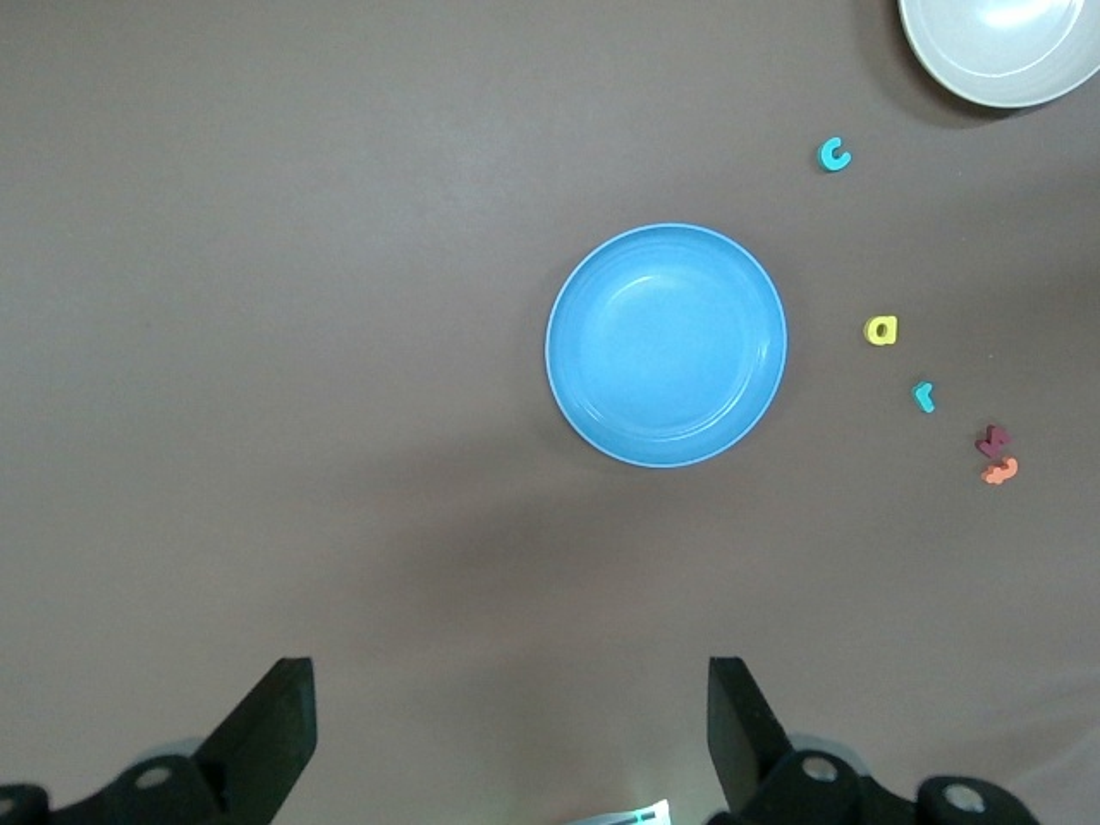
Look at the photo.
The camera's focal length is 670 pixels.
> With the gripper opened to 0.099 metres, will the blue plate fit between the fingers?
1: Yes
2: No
2
